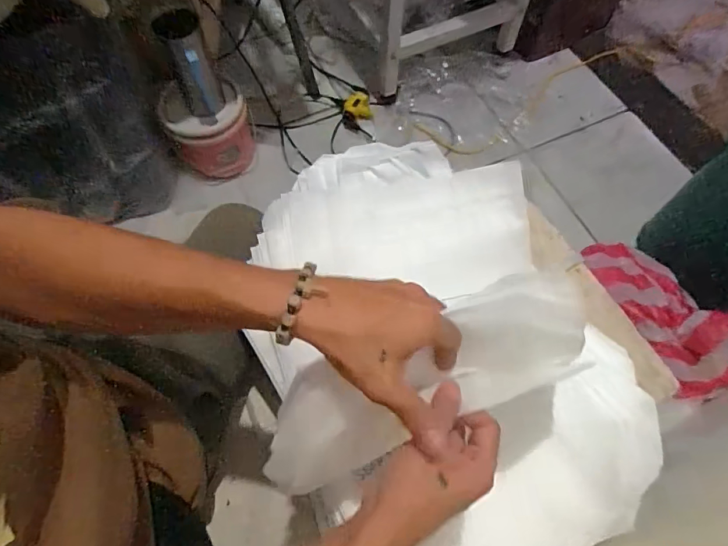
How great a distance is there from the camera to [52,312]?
0.308 metres

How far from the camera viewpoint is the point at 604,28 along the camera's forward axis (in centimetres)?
151.7

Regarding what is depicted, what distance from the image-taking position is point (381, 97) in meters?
1.365

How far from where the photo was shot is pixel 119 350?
459mm

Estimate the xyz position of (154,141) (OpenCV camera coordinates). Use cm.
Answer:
(-50.1, -31.6, 107.4)

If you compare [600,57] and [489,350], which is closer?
[489,350]

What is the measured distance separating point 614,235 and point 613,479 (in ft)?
3.550

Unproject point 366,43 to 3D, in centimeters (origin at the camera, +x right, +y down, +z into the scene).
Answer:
(0.6, -70.9, 138.5)

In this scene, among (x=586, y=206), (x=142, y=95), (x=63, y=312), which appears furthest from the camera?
(x=586, y=206)

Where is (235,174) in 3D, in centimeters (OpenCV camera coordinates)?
(-36.6, -28.1, 127.9)

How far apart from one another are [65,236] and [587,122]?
4.897 ft

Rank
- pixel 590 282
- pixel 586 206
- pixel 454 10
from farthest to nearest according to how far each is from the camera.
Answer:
pixel 586 206 > pixel 454 10 > pixel 590 282

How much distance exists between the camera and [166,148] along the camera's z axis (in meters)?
1.095

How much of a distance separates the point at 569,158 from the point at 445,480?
4.318 ft

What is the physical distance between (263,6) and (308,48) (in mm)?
198

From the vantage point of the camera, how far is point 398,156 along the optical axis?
63.7cm

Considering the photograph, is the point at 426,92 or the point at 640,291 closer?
the point at 640,291

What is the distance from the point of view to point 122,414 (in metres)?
0.444

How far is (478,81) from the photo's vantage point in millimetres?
1357

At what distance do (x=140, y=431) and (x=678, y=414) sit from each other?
0.956 metres

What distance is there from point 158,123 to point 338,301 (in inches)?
37.19

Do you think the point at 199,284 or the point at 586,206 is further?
the point at 586,206

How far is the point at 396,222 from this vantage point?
551 mm
